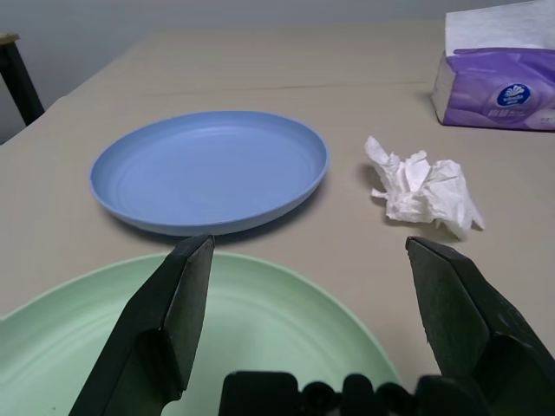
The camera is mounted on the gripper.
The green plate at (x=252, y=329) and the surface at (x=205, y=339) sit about one inch from each other.
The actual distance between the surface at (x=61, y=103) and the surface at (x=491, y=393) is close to twenty-three inches.
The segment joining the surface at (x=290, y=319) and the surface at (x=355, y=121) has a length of eleven inches.
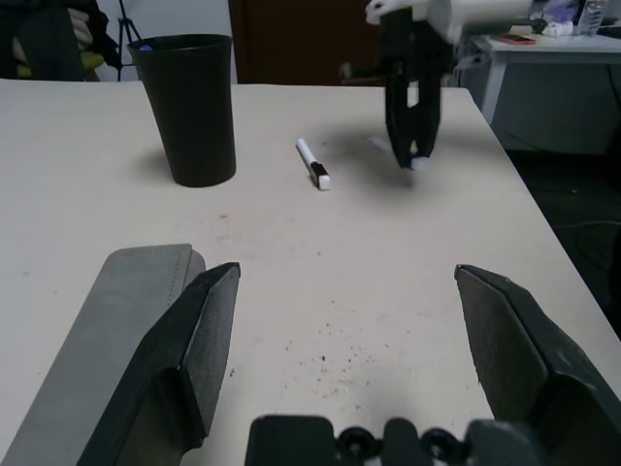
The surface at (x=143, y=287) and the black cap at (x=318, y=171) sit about seven inches from each other.
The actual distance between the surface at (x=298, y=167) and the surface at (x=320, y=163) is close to one inch.
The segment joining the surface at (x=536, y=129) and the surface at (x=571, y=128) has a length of six inches.
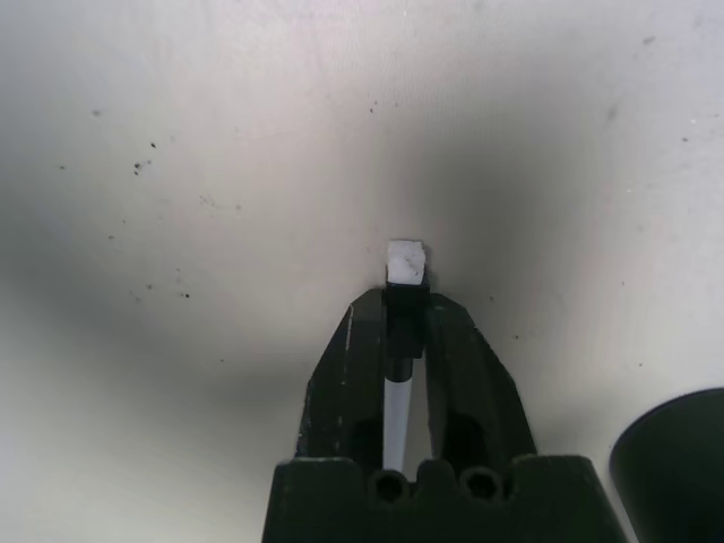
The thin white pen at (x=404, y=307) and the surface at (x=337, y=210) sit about one inch from each other.
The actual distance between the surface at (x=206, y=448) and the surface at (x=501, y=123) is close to five inches.
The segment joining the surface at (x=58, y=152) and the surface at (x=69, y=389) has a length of three inches.
